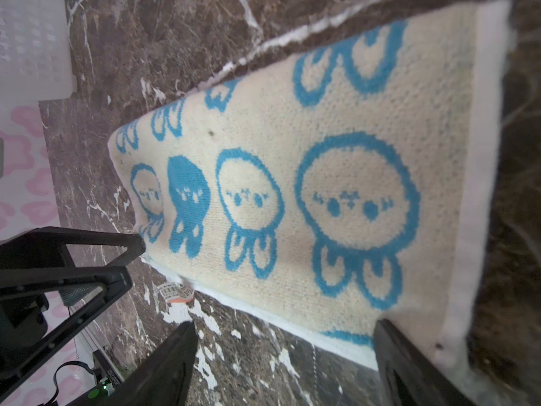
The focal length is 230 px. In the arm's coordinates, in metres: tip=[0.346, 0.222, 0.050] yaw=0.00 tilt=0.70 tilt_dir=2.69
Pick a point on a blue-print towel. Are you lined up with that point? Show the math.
Blue-print towel: at (309, 181)
Spot straight below the gripper: (308, 306)
Offset right in the picture: about 0.000 m
Offset up in the picture: about 0.057 m
Picture right, in the arm's axes = (cos(yaw), sin(yaw)) = (cos(0.00), sin(0.00)) = (1.000, 0.000)
Picture up, in the arm's axes = (-sin(yaw), cos(yaw)) = (0.000, 1.000)
Move = offset right * picture right + offset up * picture up = 0.000 * (1.000, 0.000) + 0.057 * (0.000, 1.000) = (0.000, 0.057) m
Target = tip + move = (0.346, 0.222) + (0.000, 0.057) = (0.346, 0.279) m
Distance to move = sqrt(0.000^2 + 0.057^2) = 0.057 m
Lined up (within 0.02 m)? 0.057 >= 0.02, so no
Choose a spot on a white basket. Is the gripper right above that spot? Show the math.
White basket: at (16, 60)
Spot straight below the gripper: (308, 306)
Offset right in the picture: about -0.346 m
Offset up in the picture: about 0.166 m
Picture right, in the arm's axes = (cos(yaw), sin(yaw)) = (cos(0.00), sin(0.00)) = (1.000, 0.000)
Picture up, in the arm's axes = (-sin(yaw), cos(yaw)) = (0.000, 1.000)
Move = offset right * picture right + offset up * picture up = -0.346 * (1.000, 0.000) + 0.166 * (0.000, 1.000) = (-0.346, 0.166) m
Target = tip + move = (0.346, 0.222) + (-0.346, 0.166) = (0.000, 0.388) m
Distance to move = sqrt((-0.346)^2 + 0.166^2) = 0.384 m
Lined up (within 0.02 m)? 0.384 >= 0.02, so no
